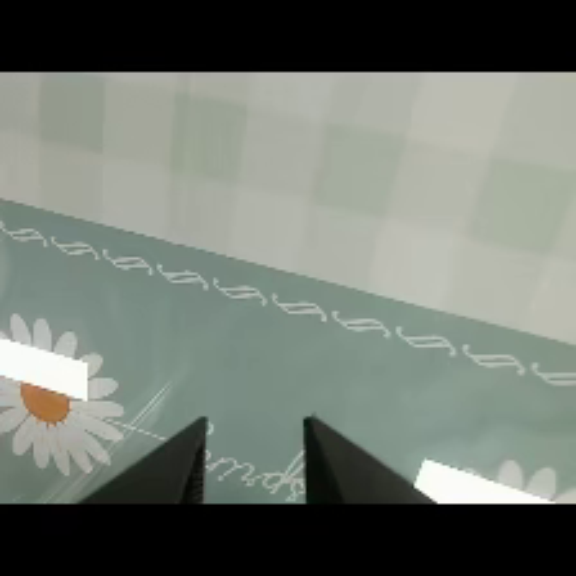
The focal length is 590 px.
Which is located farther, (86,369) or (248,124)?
(86,369)

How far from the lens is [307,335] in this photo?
0.334 metres

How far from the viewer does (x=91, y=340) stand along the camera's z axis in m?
0.377

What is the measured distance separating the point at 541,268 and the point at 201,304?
180 millimetres

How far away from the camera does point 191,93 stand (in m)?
0.302

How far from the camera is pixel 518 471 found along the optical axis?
325 mm

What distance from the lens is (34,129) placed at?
1.102 ft

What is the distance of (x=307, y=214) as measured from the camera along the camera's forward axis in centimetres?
30.9

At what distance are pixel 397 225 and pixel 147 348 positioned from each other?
6.59 inches

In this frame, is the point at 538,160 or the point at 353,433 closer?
the point at 538,160

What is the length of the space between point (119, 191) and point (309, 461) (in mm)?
214

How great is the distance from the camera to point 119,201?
0.338 m

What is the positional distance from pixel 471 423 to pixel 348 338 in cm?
8.1

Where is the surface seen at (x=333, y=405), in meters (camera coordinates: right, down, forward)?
(0.048, 0.049, 0.344)

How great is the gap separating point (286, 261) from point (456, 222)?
8.9 centimetres

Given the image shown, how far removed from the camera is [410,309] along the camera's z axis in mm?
311

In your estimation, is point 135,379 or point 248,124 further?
point 135,379

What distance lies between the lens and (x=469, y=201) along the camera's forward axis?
0.283 m

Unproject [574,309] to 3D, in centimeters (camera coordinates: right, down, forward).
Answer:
(15.7, -0.5, 28.7)

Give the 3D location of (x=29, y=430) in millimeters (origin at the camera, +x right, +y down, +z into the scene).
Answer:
(-154, 77, 413)

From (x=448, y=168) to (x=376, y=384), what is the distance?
0.401 feet
